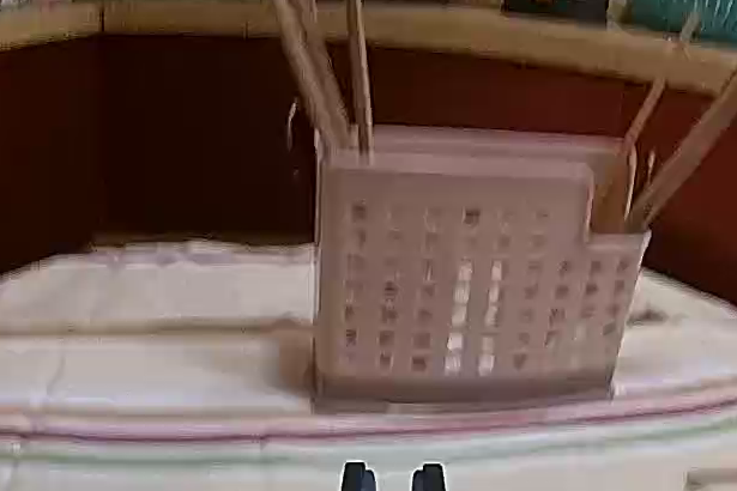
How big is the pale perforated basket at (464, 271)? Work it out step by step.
Physical size: about 15.3 cm
Edges: (478, 402), (484, 131)
Apparent size = sqrt((484 - 478)^2 + (402 - 131)^2) = 271 px
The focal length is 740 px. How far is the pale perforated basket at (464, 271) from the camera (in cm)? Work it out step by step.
Distance = focal length * physical size / apparent size = 740 * 15.3 / 271 = 41.8 cm
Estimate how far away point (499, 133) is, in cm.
81.6
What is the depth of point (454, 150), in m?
0.41
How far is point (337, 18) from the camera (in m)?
0.82
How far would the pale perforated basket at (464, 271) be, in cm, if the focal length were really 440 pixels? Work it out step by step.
Distance = focal length * physical size / apparent size = 440 * 15.3 / 271 = 24.8 cm
